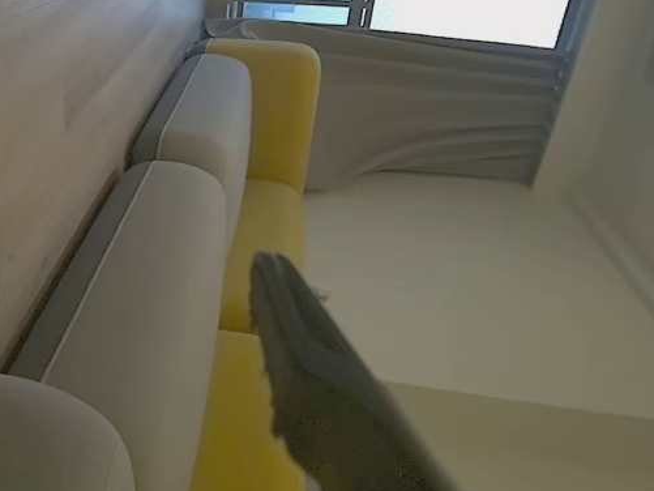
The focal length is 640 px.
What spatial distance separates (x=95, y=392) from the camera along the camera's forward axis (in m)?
1.031

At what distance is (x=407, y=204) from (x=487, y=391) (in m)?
1.457

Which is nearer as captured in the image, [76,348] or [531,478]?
[76,348]

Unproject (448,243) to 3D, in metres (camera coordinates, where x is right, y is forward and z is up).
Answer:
(0.593, 3.590, 0.019)

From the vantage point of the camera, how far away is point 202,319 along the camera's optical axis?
1.419 metres

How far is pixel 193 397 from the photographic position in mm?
1346

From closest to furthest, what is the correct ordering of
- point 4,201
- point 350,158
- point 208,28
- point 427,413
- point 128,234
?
point 4,201 < point 128,234 < point 427,413 < point 208,28 < point 350,158

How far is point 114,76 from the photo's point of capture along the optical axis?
1701mm

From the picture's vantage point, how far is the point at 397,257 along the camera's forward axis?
3.375 meters

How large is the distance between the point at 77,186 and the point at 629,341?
2.563m

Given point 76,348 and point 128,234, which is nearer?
point 76,348

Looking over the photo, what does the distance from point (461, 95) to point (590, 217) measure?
99.2 cm

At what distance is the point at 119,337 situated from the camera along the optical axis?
1.158 meters

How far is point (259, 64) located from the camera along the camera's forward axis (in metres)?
2.978

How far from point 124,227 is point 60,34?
0.490 meters

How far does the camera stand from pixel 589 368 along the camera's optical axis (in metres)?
2.944

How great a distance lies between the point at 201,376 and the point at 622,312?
7.980 ft

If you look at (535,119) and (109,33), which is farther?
(535,119)

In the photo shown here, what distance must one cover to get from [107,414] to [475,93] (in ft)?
10.982

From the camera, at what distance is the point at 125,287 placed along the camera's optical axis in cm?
129.4

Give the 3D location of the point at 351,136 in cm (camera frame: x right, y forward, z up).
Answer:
(13.3, 383.7, 63.6)

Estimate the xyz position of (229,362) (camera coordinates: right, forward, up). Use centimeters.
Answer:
(-30.5, 202.5, -36.7)

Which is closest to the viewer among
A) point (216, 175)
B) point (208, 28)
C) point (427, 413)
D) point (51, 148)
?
point (51, 148)
